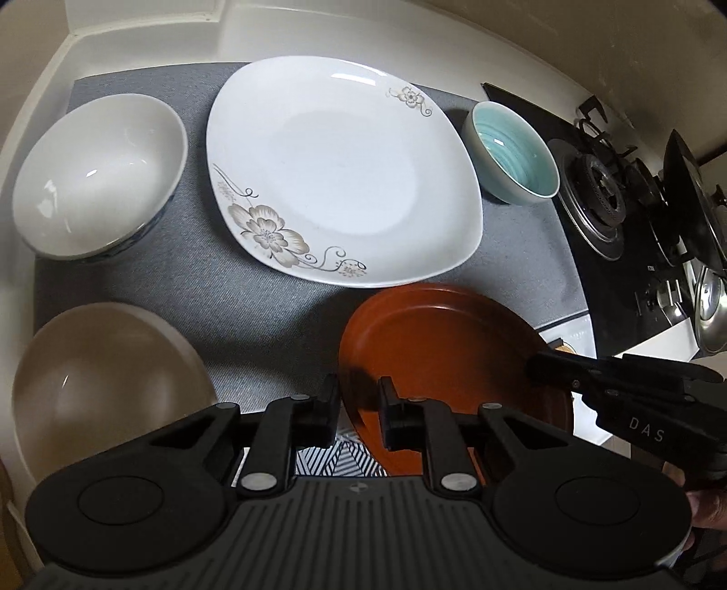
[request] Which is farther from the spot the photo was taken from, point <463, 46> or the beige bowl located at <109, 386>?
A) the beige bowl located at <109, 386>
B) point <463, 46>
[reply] B)
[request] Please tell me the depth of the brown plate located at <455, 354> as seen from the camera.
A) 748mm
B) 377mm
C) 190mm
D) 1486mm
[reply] C)
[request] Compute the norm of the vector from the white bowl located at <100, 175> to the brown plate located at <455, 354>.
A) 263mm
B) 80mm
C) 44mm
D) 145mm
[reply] A)
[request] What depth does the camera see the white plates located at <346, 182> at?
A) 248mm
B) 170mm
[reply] A)
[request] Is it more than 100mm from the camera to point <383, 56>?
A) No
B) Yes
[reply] B)
